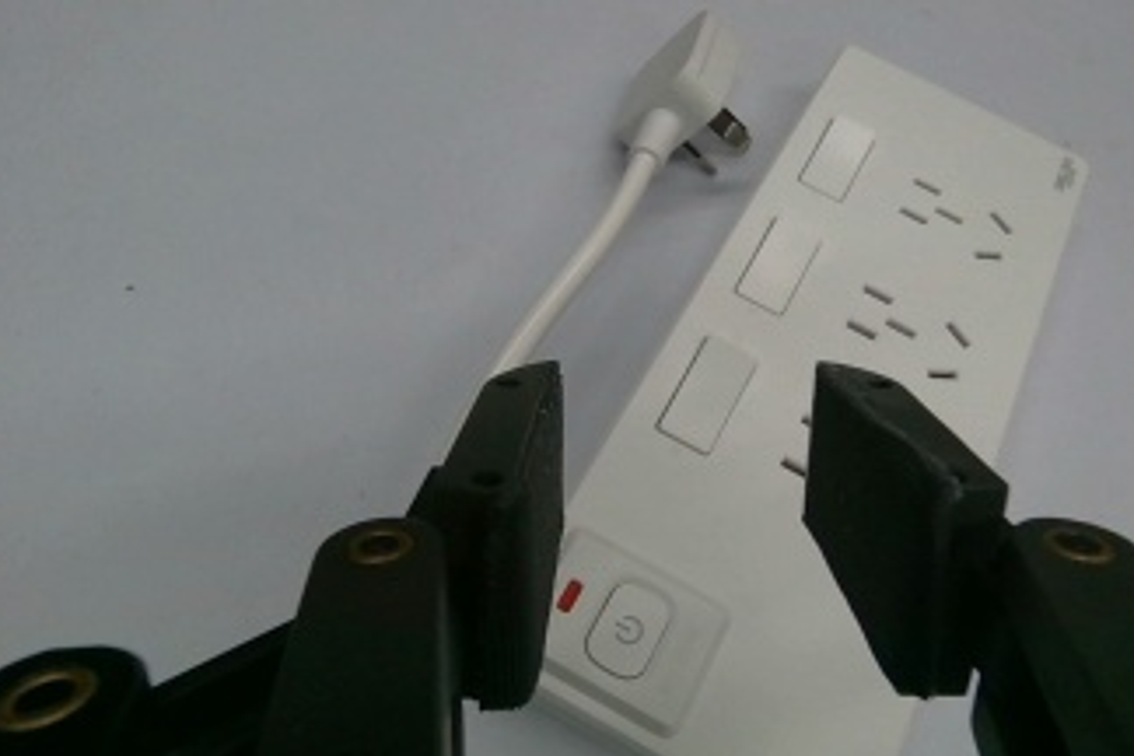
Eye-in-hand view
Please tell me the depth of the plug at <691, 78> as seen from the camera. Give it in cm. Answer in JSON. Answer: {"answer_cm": 20.6}
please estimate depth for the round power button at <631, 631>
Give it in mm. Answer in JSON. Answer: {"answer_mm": 153}
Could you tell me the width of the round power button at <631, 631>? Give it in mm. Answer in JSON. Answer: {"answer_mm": 13}
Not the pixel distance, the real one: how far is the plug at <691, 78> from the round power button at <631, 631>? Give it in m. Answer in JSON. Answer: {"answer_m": 0.146}
